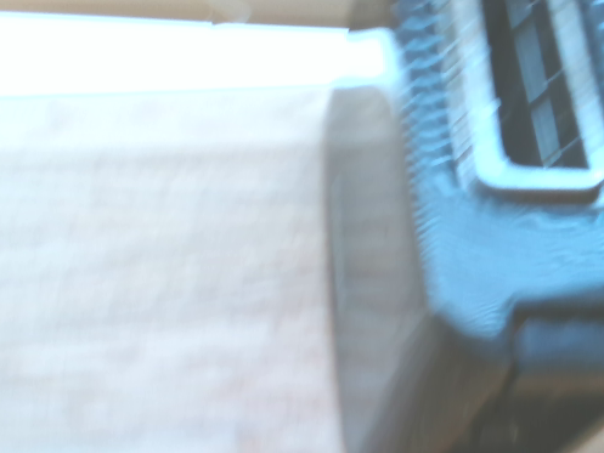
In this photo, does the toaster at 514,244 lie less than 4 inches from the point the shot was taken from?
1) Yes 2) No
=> 2) No
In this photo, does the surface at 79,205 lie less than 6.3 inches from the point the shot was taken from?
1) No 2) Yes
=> 1) No
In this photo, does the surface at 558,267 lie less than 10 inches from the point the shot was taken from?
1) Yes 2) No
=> 1) Yes
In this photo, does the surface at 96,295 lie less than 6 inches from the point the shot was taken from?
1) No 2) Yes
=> 1) No
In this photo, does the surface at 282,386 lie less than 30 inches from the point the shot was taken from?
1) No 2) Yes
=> 2) Yes
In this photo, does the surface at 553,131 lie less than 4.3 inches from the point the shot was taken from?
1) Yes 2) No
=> 2) No
